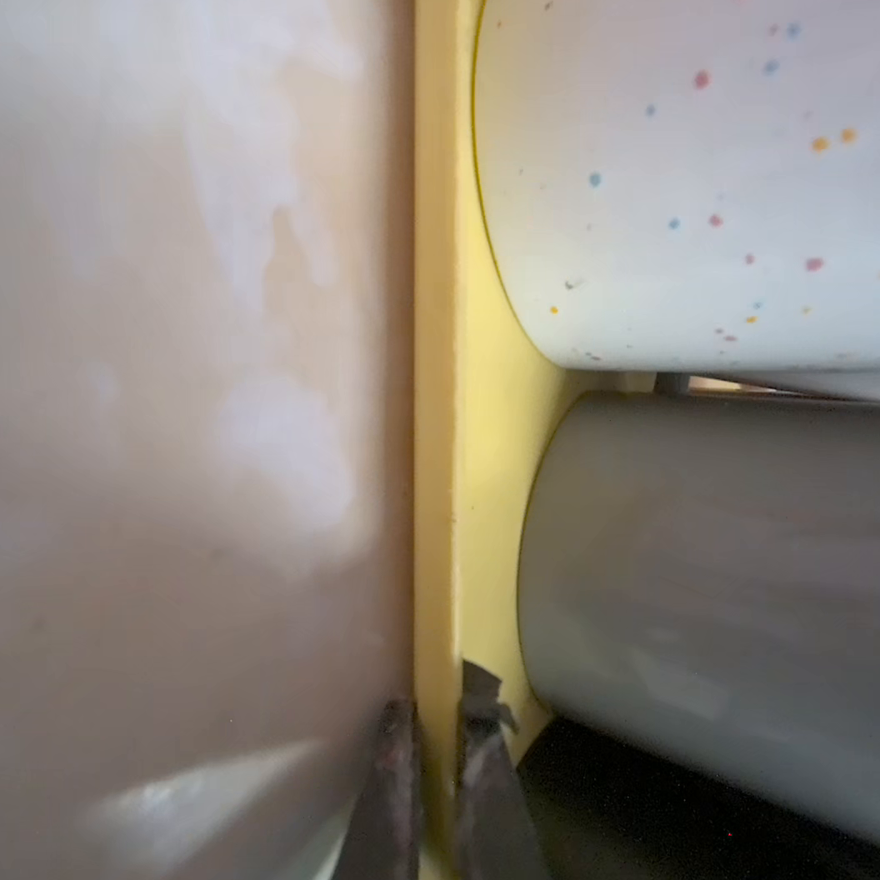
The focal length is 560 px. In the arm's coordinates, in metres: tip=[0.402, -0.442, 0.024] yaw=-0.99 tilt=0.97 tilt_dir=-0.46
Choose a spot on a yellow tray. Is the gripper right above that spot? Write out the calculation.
Yellow tray: at (433, 370)
Where the gripper would land: (424, 734)
Gap right in the image ≈ -0.001 m
Gap up in the image ≈ 0.057 m
Image right, in the arm's axes = (cos(yaw), sin(yaw)) = (cos(-0.99), sin(-0.99)) = (0.549, -0.836)
Image up, in the arm's axes = (-sin(yaw), cos(yaw)) = (0.836, 0.549)
Move = gap right × image right + gap up × image up = -0.001 × (0.549, -0.836) + 0.057 × (0.836, 0.549) = (0.047, 0.032) m
Target = tip + move = (0.402, -0.442) + (0.047, 0.032) = (0.449, -0.410) m
Distance to move = √(0.047² + 0.032²) = 0.057 m
Lined up (within 0.02 m)? 0.057 ≥ 0.02, so no
